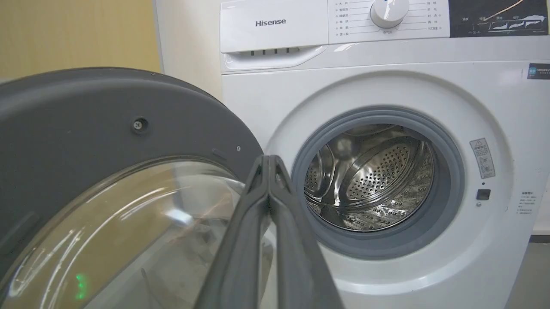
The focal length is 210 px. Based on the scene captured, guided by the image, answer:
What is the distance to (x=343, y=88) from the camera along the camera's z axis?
38.3cm

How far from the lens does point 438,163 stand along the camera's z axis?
1.327ft

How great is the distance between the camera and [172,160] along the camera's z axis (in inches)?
8.67

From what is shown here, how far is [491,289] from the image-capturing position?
1.356 feet

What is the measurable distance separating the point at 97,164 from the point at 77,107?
0.047 m

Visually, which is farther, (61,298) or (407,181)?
(407,181)

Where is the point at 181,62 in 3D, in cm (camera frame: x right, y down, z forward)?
(-40.6, -39.1, 93.6)

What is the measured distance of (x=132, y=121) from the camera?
0.609 ft

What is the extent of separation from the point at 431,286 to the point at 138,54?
117.5 cm

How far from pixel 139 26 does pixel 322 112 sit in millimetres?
865

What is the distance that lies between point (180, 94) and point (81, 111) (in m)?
0.088

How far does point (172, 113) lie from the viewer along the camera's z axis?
0.216 m

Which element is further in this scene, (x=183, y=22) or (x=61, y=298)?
(x=183, y=22)

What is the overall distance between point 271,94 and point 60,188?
0.323 meters

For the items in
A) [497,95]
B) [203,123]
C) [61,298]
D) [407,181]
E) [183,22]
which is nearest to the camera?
[61,298]

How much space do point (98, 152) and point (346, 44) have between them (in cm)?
37.9

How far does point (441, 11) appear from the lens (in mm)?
328

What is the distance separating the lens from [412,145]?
66.1cm

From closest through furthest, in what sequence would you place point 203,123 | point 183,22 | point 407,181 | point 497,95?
point 203,123
point 497,95
point 407,181
point 183,22

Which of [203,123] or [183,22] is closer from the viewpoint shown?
[203,123]

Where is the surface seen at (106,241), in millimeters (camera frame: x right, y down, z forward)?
(-140, 78, 172)

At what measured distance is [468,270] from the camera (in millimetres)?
410

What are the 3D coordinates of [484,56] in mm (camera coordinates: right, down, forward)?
(347, -152, 322)
